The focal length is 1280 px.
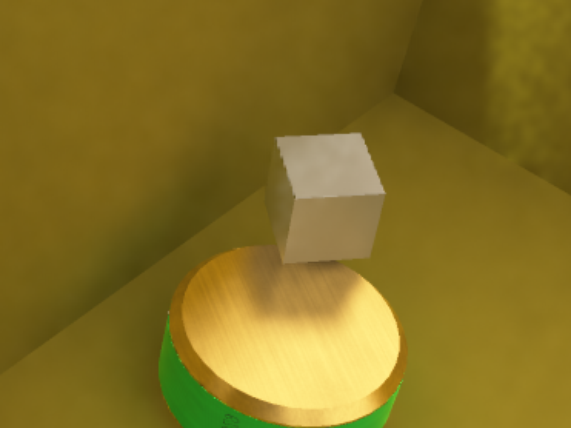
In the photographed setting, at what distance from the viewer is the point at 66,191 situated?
41.6cm

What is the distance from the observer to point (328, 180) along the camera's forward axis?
17.82 inches

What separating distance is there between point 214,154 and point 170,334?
88mm

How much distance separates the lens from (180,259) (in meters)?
0.508

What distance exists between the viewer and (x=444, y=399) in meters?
0.481

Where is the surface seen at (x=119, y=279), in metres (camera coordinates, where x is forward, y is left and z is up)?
(0.484, 0.063, -0.025)

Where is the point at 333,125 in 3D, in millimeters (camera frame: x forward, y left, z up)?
(582, -22, 40)

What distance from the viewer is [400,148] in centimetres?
59.3

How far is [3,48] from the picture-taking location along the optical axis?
1.136 ft

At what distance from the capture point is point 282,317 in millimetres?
446

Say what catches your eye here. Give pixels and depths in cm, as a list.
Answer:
- block (323, 197): 44.7 cm
- can (280, 361): 43.1 cm

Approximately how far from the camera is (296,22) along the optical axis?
492 millimetres
